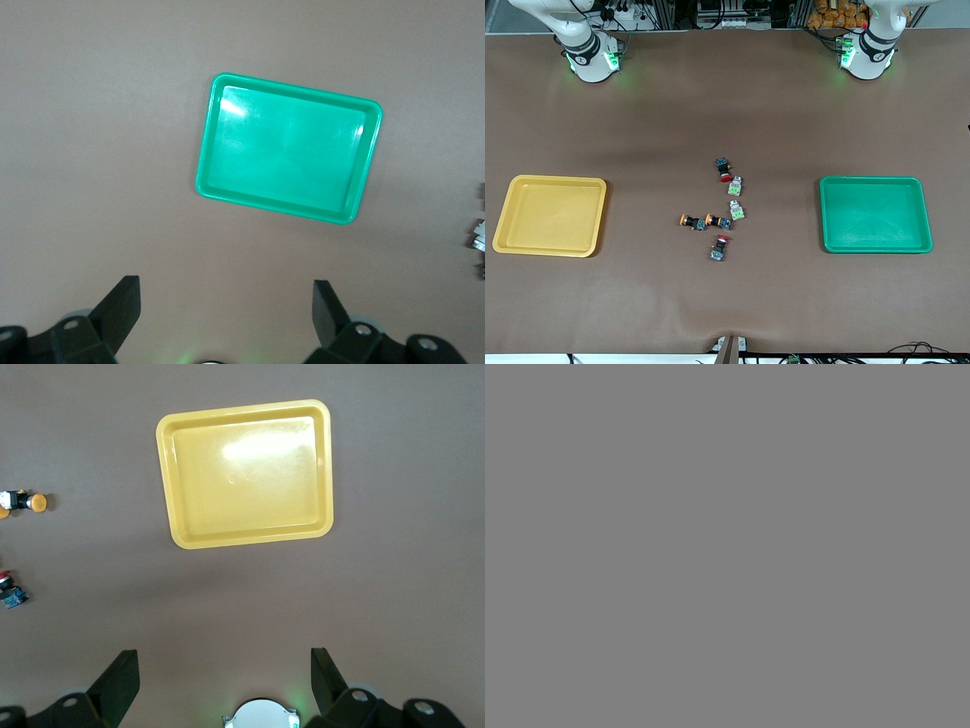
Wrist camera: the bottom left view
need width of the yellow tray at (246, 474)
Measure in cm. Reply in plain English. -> The physical width of the yellow tray at (246, 474) comes out to 33.4 cm.
